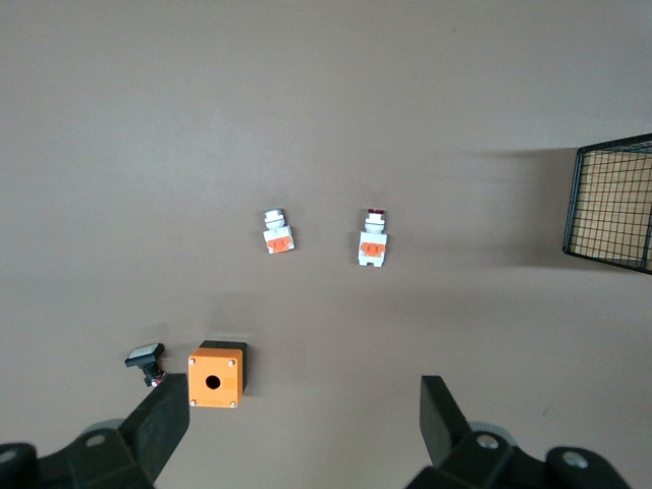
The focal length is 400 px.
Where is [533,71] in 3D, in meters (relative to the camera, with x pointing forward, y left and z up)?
(0.563, -0.294, 0.255)

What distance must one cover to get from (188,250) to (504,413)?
56.6cm

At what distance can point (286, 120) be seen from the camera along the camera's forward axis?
579 mm

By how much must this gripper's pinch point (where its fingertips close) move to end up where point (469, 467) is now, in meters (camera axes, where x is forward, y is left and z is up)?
(-0.070, -0.044, 0.010)

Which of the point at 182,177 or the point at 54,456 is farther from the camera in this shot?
the point at 182,177

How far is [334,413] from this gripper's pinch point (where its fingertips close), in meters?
0.519

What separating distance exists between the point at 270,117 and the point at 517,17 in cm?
37.8

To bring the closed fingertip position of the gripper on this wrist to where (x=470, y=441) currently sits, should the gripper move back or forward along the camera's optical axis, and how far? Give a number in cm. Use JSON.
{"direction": "back", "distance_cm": 5.8}

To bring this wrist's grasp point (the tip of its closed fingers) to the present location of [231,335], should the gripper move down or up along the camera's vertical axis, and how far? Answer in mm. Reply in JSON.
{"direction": "down", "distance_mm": 76}

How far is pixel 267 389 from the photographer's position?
0.638 m

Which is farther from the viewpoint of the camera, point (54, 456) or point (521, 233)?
point (521, 233)

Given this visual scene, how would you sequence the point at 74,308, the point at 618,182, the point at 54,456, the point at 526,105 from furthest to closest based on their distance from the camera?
1. the point at 74,308
2. the point at 526,105
3. the point at 618,182
4. the point at 54,456

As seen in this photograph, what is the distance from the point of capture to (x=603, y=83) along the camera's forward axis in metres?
0.563

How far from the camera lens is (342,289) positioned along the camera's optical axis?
24.12 inches

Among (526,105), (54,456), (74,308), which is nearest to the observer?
(54,456)

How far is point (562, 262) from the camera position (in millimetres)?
599

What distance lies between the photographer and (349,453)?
65.0cm

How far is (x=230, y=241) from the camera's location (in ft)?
1.986

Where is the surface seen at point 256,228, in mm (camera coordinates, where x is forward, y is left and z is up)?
(602, 111, 31)

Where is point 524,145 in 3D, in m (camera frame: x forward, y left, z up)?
(0.577, -0.287, 0.152)

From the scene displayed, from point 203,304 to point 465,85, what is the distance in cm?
51.3

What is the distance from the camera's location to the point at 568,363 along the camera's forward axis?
2.037 feet

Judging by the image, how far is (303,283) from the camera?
0.613 metres

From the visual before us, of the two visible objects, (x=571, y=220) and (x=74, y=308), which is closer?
(x=571, y=220)

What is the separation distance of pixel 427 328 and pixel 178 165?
45.5cm

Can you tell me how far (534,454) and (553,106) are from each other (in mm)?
550

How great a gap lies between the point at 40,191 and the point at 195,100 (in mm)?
278
